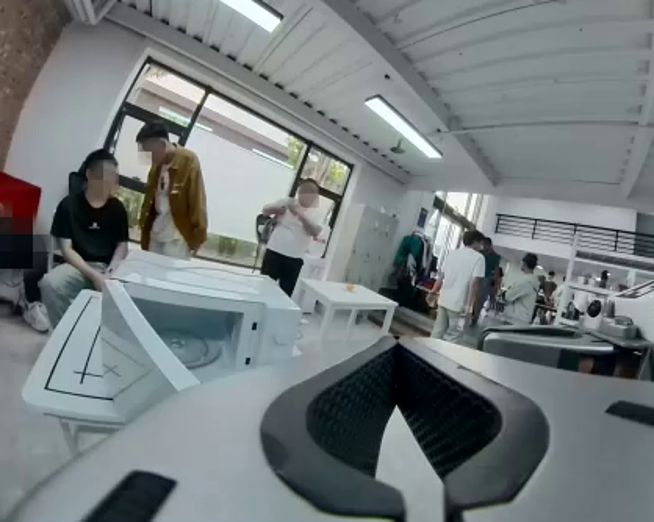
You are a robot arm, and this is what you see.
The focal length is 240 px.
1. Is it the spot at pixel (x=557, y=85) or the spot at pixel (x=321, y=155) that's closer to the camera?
The spot at pixel (x=557, y=85) sits closer.
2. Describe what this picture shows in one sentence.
A wide, tilted view from behind a black and white gripper shows an open white microwave on a white table, with several people sitting and standing around a bright room with large windows.
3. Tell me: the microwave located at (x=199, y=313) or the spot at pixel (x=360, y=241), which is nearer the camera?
That's the microwave located at (x=199, y=313).
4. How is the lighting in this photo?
The room is brightly lit by daylight from the windows and long ceiling lights.
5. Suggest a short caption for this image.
Open microwave in a busy workspace
